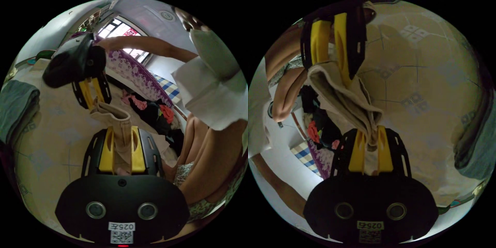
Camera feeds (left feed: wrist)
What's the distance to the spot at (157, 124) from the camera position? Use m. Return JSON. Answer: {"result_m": 1.51}
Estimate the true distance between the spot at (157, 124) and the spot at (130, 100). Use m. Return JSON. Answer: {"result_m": 0.77}
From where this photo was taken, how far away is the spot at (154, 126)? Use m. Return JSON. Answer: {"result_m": 1.51}
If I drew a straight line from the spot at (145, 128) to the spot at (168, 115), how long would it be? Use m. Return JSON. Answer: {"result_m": 0.90}
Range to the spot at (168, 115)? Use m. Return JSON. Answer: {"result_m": 1.62}
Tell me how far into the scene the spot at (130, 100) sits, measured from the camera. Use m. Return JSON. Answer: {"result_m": 1.49}
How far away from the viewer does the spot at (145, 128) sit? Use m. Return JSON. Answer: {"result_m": 1.21}
